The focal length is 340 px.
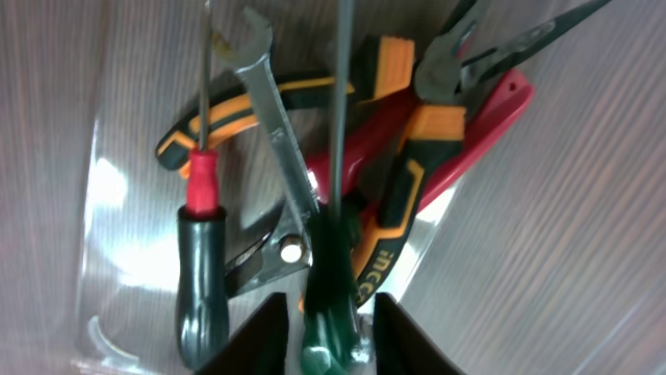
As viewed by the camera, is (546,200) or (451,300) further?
(451,300)

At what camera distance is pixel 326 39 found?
130 mm

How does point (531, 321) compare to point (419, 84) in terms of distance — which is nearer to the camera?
point (419, 84)

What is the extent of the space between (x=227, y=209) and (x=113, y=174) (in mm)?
50

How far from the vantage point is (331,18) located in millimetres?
127

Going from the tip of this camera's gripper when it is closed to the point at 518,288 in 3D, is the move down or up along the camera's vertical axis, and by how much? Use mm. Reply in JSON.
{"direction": "down", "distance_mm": 22}

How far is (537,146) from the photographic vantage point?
155 mm

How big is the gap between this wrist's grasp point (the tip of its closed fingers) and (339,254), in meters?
0.02

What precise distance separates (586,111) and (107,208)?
22.0cm

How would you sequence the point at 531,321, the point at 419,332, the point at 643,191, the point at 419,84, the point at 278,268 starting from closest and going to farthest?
1. the point at 419,332
2. the point at 419,84
3. the point at 278,268
4. the point at 643,191
5. the point at 531,321

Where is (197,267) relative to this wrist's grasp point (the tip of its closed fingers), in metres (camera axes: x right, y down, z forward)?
(-0.048, -0.005, 0.026)

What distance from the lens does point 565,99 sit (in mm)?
147

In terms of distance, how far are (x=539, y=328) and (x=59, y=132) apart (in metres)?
0.27

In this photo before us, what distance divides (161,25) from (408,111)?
9.6 cm

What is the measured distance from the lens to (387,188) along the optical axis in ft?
0.39

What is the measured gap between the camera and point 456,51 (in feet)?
0.36

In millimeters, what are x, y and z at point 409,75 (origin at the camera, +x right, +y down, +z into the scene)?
(24, -36, 109)

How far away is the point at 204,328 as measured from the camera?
4.96 inches

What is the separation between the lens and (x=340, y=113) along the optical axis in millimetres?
112

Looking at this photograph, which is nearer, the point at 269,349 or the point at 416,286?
the point at 269,349

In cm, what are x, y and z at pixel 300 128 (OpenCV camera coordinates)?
(-1.4, -2.4, 13.8)

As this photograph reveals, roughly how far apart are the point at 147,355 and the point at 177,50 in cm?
16.7

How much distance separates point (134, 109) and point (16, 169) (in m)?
0.06

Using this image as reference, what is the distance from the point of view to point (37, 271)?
16.4 cm

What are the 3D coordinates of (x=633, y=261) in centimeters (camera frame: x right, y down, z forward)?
(16.8, 4.1, 18.7)

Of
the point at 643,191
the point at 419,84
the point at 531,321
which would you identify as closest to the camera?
the point at 419,84

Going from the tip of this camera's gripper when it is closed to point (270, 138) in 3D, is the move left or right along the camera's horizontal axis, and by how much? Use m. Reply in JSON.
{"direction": "left", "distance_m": 0.020}
